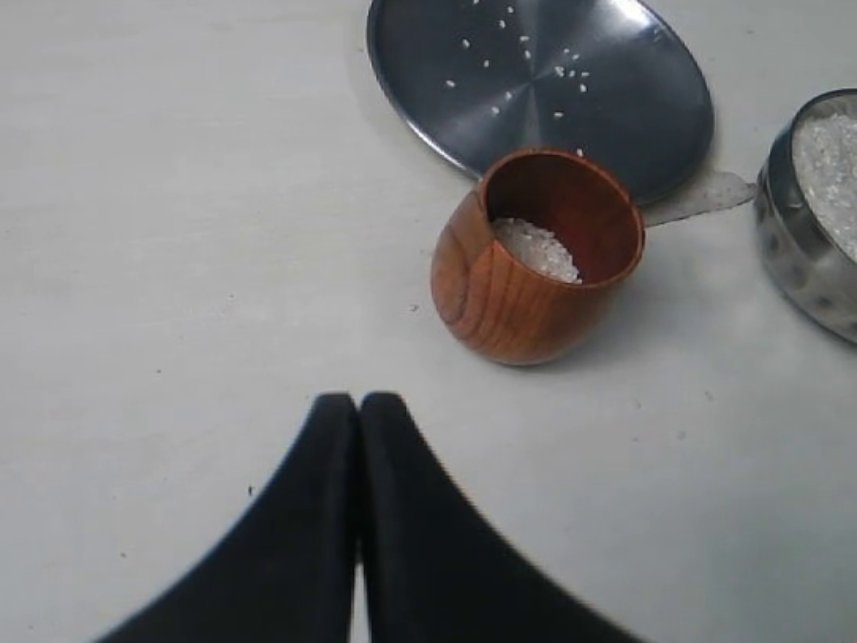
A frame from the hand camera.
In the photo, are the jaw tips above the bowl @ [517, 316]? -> No.
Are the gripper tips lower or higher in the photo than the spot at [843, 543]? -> In the photo, the gripper tips appear higher than the spot at [843, 543].
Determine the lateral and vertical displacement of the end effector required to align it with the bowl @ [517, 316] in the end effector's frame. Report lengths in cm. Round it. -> Aligning the claw with the bowl @ [517, 316] in the gripper frame takes 6cm to the right and 6cm down.
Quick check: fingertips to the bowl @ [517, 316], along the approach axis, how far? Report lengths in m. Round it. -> 0.17m or so.
